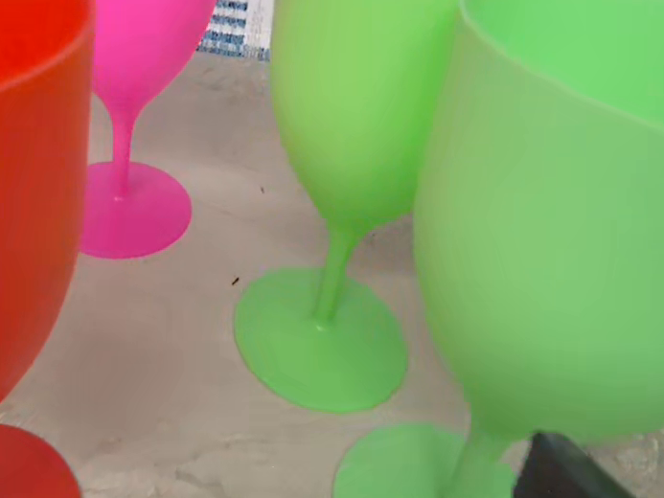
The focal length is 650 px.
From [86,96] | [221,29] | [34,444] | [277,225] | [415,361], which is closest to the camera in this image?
[86,96]

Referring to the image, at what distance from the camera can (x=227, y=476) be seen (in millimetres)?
240

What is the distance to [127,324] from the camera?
0.904 ft

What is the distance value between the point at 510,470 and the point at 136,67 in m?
0.199

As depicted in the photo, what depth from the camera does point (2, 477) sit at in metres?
0.215

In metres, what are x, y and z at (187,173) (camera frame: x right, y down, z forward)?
(-0.083, -0.040, 0.361)

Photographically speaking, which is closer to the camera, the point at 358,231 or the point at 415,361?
the point at 358,231

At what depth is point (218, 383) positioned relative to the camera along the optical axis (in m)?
0.267

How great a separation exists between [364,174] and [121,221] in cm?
15.7

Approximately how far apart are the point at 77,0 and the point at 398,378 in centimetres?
20.9

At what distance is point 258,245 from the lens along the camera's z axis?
0.331 m

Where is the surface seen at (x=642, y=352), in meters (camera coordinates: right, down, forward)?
(0.055, 0.016, 0.140)

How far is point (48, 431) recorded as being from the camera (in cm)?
23.4

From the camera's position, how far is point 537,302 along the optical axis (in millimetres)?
142

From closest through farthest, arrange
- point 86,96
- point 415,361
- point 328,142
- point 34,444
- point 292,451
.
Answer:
point 86,96
point 328,142
point 34,444
point 292,451
point 415,361

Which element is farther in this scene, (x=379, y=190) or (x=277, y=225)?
(x=277, y=225)

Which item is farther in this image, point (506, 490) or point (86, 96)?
point (506, 490)

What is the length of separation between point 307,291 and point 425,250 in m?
0.151

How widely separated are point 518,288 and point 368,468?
13.3 cm

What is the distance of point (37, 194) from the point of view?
10.5cm

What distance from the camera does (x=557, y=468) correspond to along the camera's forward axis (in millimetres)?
102

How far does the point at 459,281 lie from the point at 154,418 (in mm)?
143

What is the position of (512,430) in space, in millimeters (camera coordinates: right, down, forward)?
(42, 40, 184)
